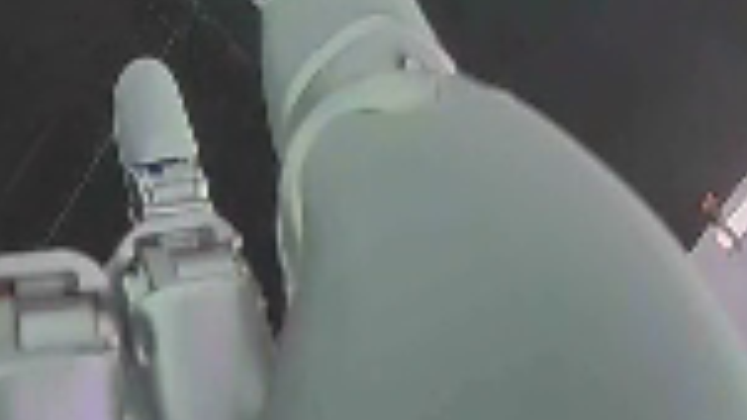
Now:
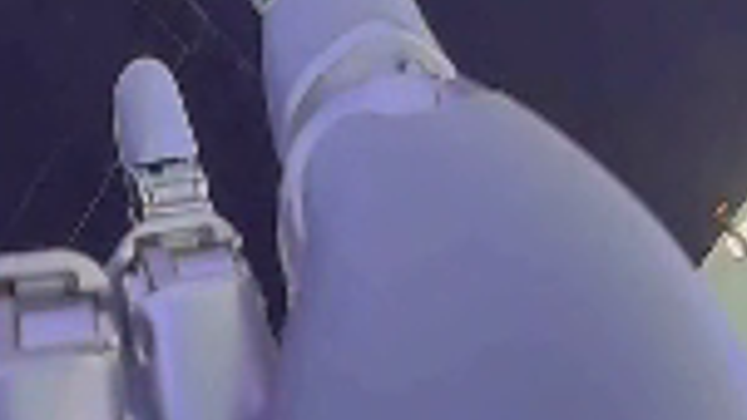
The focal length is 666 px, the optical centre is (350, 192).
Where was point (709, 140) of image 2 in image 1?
[697, 131]
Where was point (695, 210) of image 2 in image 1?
[684, 201]
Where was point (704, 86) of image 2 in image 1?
[692, 77]
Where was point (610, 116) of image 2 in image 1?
[598, 105]
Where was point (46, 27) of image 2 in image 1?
[37, 9]
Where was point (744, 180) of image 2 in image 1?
[733, 172]
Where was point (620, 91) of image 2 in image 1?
[608, 81]
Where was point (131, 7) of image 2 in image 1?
out of view
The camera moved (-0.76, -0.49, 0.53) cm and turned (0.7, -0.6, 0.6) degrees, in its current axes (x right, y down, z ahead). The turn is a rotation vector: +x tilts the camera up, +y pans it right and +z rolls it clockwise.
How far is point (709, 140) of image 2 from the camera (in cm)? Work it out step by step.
Match in image 1: (697, 131)
Lens distortion: too large to triangulate
Depth ≈ 107.3 cm
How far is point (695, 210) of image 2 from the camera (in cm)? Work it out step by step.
Match in image 1: (684, 201)
Lens distortion: too large to triangulate
Depth ≈ 110.7 cm
